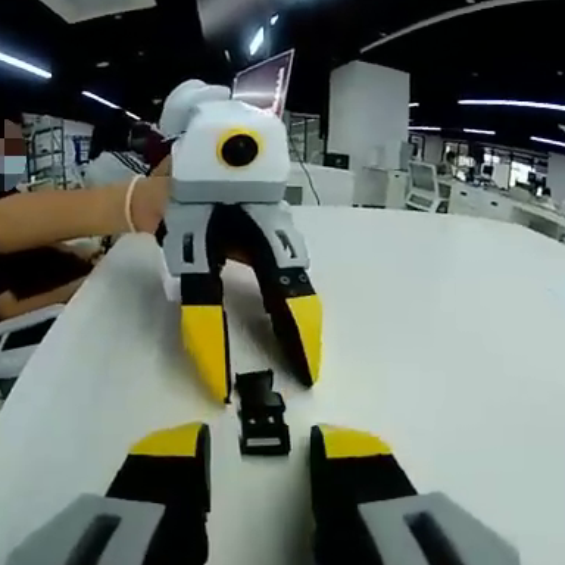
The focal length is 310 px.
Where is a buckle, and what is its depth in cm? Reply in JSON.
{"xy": [264, 414], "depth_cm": 13.3}
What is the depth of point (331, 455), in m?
0.09
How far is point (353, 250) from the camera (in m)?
0.39
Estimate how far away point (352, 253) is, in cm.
38.4
